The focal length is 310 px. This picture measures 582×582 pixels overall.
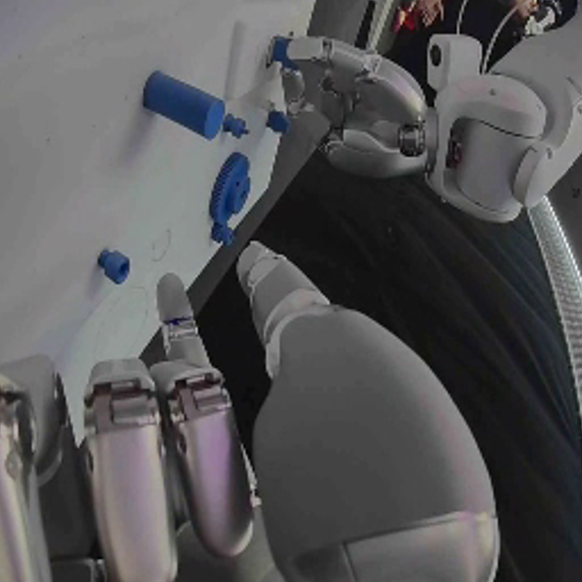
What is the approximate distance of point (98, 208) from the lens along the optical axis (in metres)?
0.13

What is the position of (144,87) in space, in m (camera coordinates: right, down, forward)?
(-0.067, -0.079, 0.124)

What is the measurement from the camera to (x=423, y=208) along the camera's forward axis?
4.807ft

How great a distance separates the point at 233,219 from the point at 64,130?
11.24 inches

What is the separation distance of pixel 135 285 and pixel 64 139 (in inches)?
5.09

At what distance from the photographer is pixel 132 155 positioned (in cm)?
13.8

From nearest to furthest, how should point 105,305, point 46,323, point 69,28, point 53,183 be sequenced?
point 69,28, point 53,183, point 46,323, point 105,305

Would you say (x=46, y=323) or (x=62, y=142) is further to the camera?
(x=46, y=323)

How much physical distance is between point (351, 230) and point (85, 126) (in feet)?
3.49

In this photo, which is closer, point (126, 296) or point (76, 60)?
point (76, 60)

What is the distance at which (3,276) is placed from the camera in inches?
3.30

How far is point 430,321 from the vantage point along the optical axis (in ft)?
3.30

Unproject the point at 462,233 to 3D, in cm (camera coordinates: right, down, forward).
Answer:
(92.0, -26.3, 150.7)

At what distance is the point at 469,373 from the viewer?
941 millimetres

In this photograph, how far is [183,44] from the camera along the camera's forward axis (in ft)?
0.45

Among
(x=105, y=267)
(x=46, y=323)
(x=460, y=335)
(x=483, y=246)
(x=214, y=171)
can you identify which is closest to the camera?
(x=46, y=323)

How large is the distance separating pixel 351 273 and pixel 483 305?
2.258 ft

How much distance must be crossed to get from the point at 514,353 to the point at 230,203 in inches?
52.48

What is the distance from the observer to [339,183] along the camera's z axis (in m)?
1.27

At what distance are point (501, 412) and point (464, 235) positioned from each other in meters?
0.85

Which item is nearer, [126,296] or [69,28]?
[69,28]

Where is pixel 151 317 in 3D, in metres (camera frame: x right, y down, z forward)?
(-0.125, 0.017, 0.256)

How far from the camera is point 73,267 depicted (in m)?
0.12
